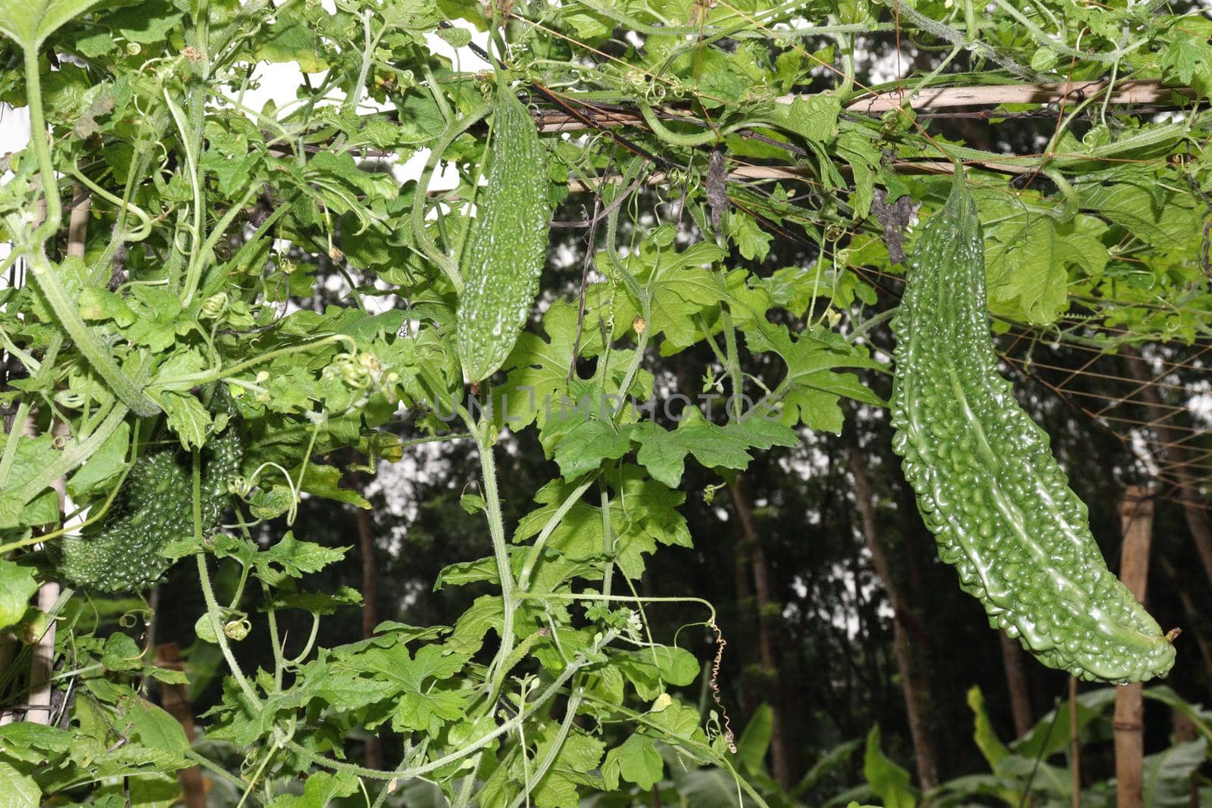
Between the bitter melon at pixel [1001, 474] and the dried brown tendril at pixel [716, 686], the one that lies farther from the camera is the dried brown tendril.
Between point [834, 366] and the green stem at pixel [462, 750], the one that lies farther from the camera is point [834, 366].
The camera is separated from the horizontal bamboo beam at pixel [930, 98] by 693 millimeters.
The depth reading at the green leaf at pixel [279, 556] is 644 millimeters.
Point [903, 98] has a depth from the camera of 686 millimeters.
